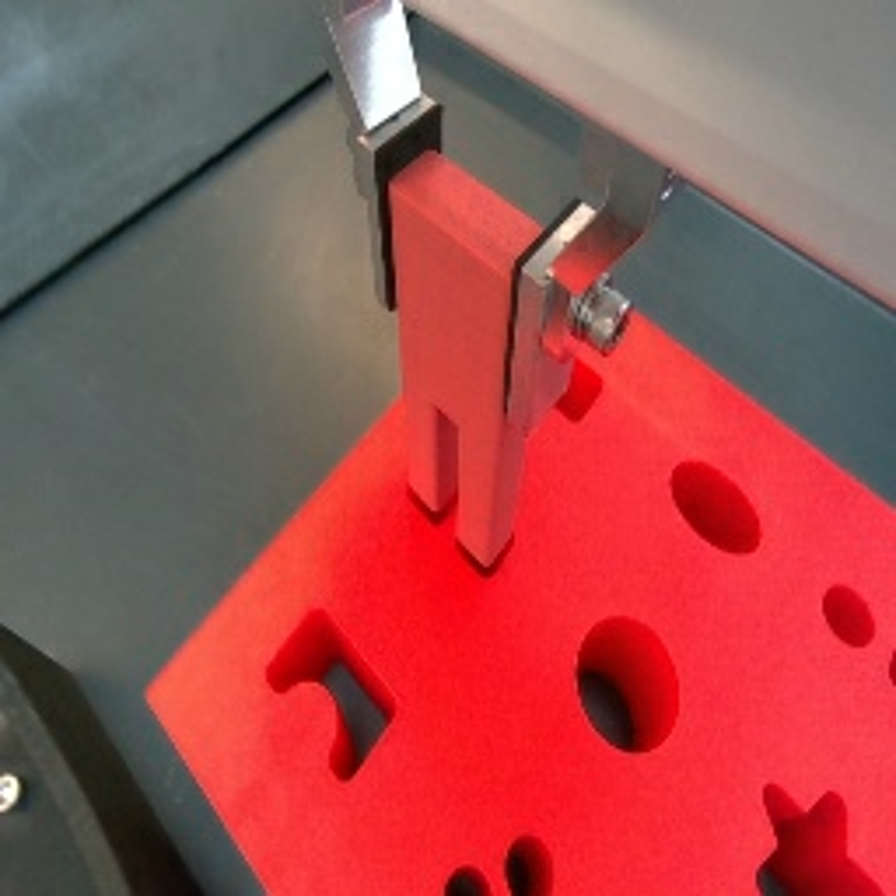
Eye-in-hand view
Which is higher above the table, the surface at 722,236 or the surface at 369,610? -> The surface at 369,610.
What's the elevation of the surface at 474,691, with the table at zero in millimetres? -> About 51 mm.
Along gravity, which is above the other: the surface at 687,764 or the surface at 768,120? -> The surface at 768,120.
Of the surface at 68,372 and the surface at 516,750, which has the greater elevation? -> The surface at 516,750.
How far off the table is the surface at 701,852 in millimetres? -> About 51 mm.
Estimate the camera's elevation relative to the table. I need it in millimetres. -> About 240 mm.
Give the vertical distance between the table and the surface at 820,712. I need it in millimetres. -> About 51 mm.
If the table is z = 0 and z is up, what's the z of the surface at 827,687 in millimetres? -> About 51 mm.
